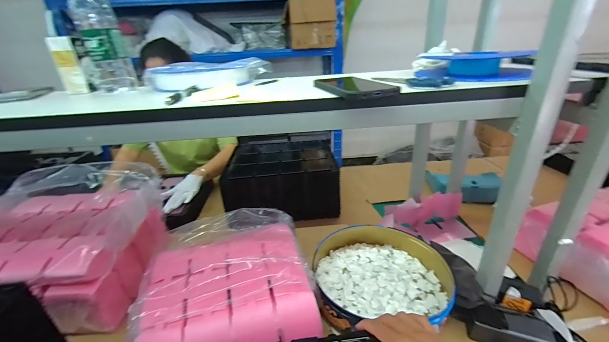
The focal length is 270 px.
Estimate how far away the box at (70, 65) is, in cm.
56.1
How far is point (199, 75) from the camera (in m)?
0.577
